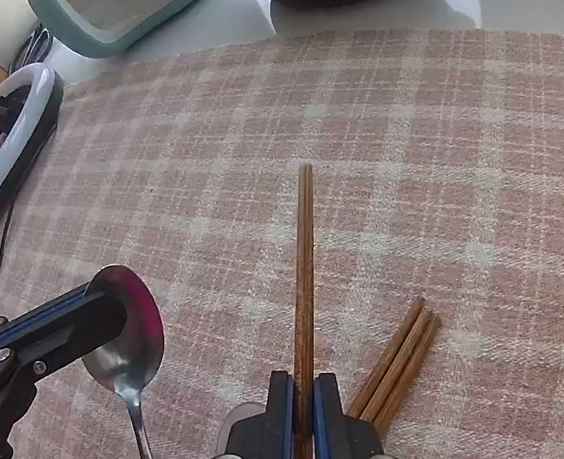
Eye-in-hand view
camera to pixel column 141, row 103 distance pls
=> 31.3 cm from the camera.
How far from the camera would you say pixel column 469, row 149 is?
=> Depth: 19.0 cm.
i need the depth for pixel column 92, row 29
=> The camera is 32.0 cm from pixel column 92, row 29.
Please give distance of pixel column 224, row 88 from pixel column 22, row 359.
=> Best guess: 21.9 cm.
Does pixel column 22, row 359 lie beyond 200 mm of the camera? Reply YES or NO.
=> NO
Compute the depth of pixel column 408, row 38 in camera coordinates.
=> About 23.6 cm.
